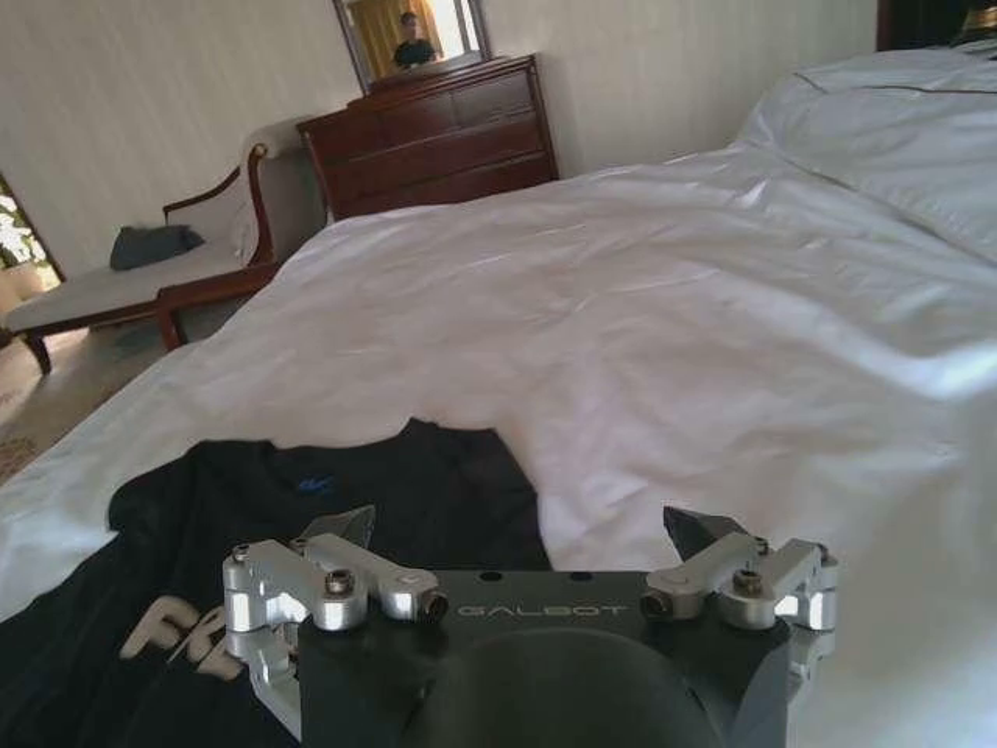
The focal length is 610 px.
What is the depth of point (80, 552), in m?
0.552
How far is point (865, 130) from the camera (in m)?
0.869
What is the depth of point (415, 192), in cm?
295.4
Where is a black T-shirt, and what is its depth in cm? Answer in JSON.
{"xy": [413, 53], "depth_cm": 306.9}
